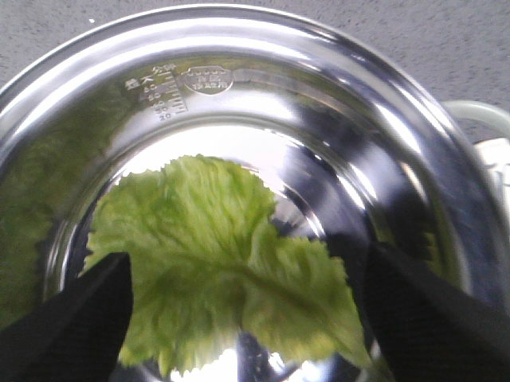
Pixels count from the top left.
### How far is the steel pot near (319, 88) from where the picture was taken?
0.200 m.

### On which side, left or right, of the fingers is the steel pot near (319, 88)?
Right, judging by the image.

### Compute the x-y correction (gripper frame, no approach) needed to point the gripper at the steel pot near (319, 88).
The gripper should go 0.039 m to the right and 0.039 m up.

